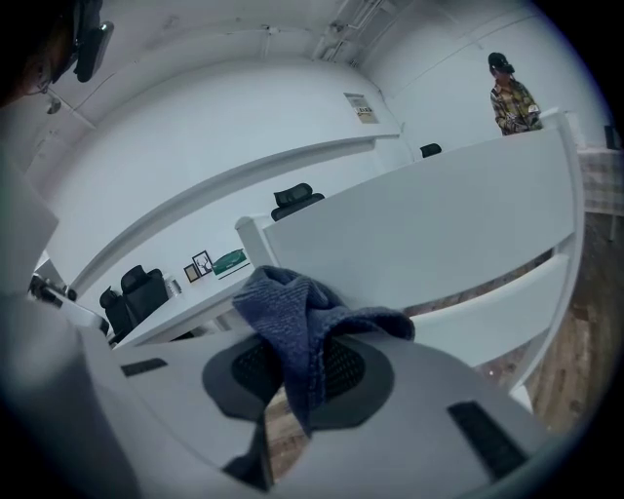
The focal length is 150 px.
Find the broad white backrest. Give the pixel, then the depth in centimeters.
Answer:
(440, 225), 7.2 centimeters

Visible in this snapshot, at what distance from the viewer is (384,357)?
2.47 inches

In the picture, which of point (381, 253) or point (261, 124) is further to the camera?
point (261, 124)

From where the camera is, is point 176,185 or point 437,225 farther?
point 176,185

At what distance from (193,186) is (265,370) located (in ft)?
4.666

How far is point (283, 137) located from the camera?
1.202 metres

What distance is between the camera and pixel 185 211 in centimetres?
110.8

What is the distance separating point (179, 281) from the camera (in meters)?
1.135

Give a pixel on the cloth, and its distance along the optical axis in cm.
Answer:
(302, 327), 8.0 cm

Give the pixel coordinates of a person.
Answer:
(512, 98)

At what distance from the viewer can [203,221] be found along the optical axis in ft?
3.861

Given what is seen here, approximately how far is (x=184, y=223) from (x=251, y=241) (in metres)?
1.463

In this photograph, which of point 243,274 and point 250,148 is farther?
point 250,148

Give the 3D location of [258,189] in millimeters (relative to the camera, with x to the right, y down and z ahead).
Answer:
(-450, -577, 1316)

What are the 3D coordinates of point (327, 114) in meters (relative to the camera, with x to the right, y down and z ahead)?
(0.240, -1.550, 1.330)

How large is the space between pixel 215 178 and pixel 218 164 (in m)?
0.128

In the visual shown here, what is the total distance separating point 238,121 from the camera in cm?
105.2

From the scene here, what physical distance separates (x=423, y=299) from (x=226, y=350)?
126 mm

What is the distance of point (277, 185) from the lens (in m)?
1.369

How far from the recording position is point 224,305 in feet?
1.308
